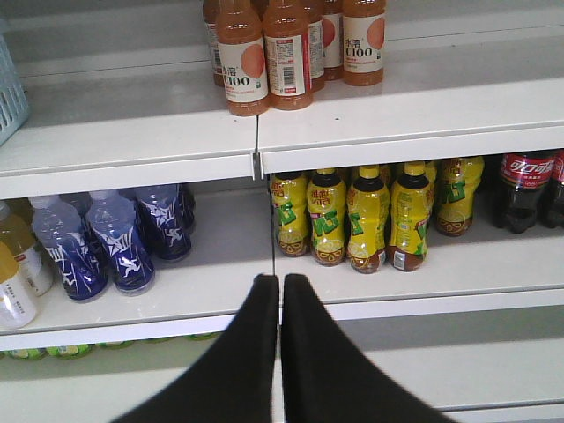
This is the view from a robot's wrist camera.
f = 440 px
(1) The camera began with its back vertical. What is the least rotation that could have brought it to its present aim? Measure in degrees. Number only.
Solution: 37
